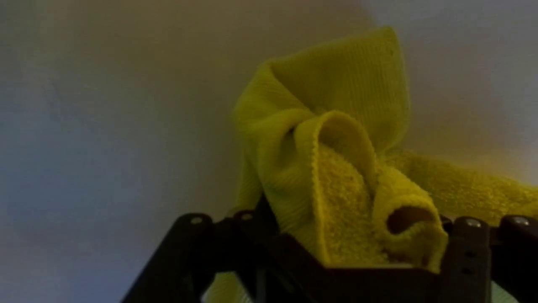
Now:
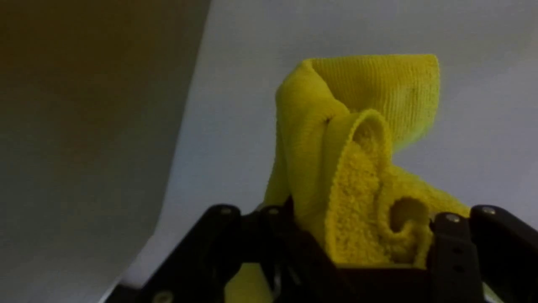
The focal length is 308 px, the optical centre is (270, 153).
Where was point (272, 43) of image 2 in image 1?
out of view
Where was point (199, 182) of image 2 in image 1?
out of view
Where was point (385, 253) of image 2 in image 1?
on the gripper
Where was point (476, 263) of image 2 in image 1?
on the gripper
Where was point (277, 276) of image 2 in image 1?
on the gripper
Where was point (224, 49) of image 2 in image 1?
out of view
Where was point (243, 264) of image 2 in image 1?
on the gripper
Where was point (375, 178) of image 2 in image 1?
moved
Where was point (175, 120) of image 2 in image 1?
out of view
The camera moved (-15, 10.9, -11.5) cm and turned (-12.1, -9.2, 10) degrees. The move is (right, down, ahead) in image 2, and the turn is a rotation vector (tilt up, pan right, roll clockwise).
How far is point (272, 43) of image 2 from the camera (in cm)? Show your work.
Match in image 1: out of view, so can't triangulate
Depth by eye ~ 32.8 cm
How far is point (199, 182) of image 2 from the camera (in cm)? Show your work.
Match in image 1: out of view, so can't triangulate
Depth by eye ~ 42.5 cm
